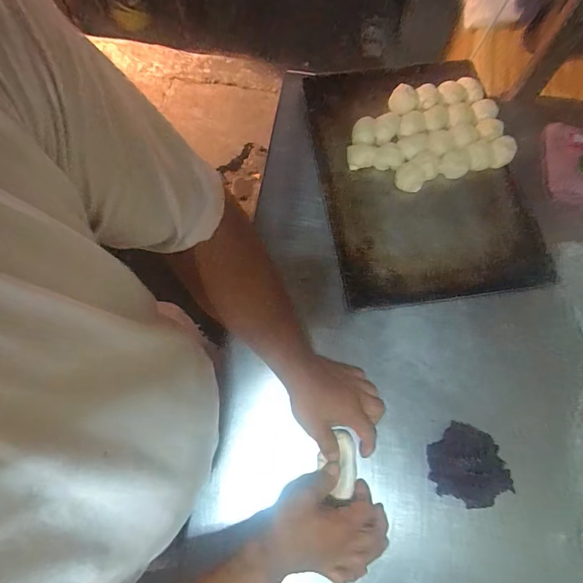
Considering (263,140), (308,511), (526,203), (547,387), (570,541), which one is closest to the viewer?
(308,511)

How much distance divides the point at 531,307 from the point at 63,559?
0.620 meters

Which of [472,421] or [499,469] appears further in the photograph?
[472,421]

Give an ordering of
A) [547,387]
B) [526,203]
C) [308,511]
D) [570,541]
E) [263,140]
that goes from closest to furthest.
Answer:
[308,511]
[570,541]
[547,387]
[526,203]
[263,140]

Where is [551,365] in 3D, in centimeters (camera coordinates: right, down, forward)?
(37.9, 10.7, 56.7)

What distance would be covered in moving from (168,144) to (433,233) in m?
0.483

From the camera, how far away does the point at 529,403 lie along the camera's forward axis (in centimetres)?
55.7

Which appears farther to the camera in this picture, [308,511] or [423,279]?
[423,279]

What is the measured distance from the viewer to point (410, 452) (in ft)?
1.716

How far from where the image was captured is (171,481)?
315mm

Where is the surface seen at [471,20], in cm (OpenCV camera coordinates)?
(52.3, -78.9, 113.5)

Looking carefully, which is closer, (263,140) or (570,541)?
(570,541)

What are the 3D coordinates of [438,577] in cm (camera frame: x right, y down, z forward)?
(18.3, 35.6, 48.4)

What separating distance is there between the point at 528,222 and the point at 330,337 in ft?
1.229

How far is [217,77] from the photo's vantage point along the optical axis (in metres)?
1.763

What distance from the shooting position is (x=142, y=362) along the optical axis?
0.267 meters

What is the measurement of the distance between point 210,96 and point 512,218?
1551 millimetres

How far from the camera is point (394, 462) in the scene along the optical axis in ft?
1.702

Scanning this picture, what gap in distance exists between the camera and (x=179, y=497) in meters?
0.333

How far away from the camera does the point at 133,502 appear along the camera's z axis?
10.89 inches

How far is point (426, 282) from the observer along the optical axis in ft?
1.972

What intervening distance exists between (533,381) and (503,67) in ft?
2.996

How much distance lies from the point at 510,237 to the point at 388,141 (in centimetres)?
25.2
